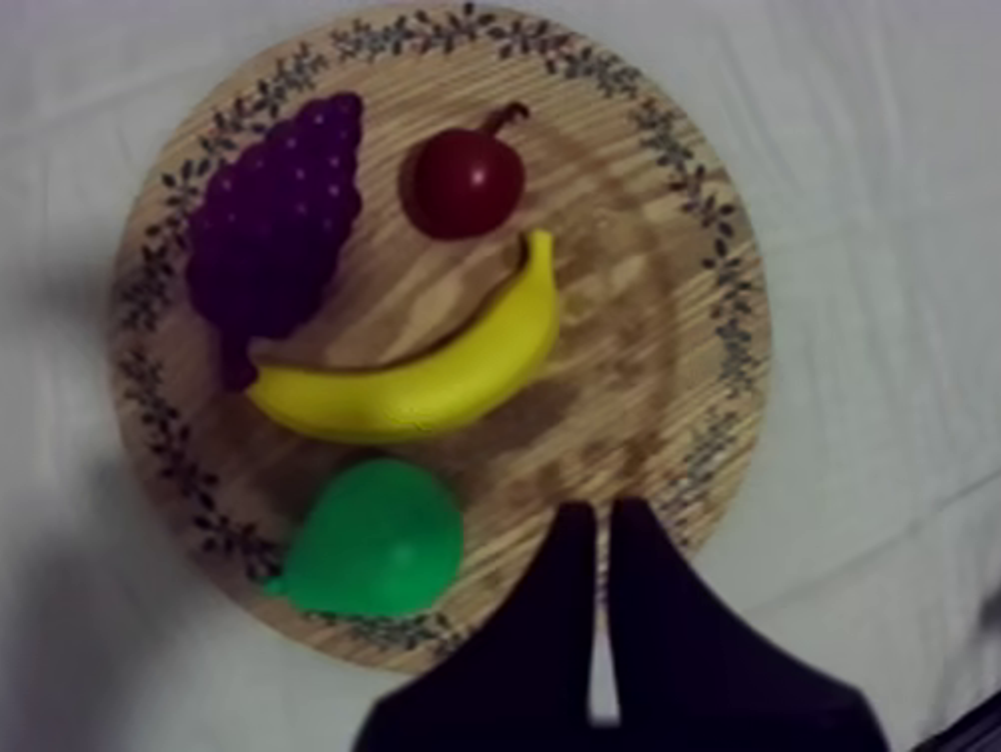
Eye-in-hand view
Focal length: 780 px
the yellow curved toy banana near <422, 381> depth estimate: 12.8 inches.
depth at the small red fruit near <466, 187>: 12.6 inches.
the green toy pear near <382, 543>_width: 2.6 inches.
